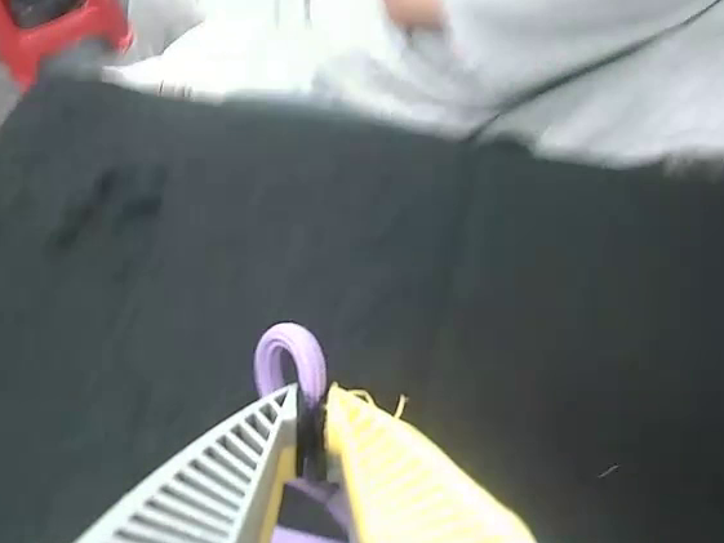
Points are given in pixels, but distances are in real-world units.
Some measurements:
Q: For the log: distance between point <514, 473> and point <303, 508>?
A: 12.6 centimeters
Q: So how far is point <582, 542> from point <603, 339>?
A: 12.4 centimeters
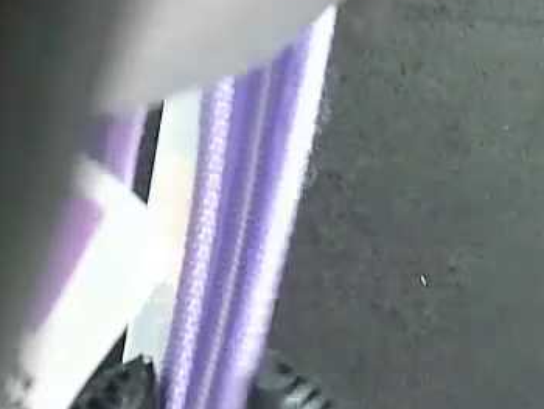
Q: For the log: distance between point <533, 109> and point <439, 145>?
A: 5.5 centimeters
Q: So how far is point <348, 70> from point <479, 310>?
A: 11.9 centimeters
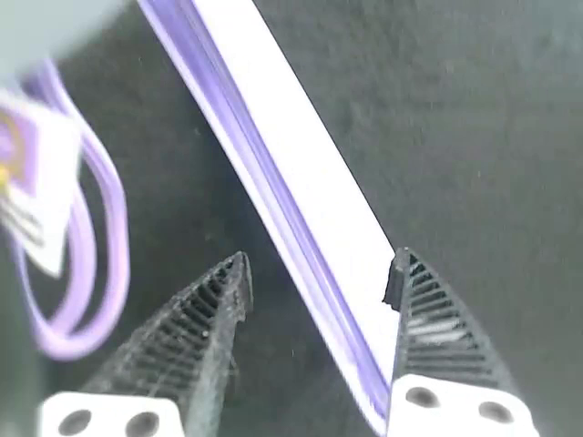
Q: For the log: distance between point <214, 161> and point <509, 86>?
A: 24.0 centimeters
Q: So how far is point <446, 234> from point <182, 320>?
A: 24.5 centimeters
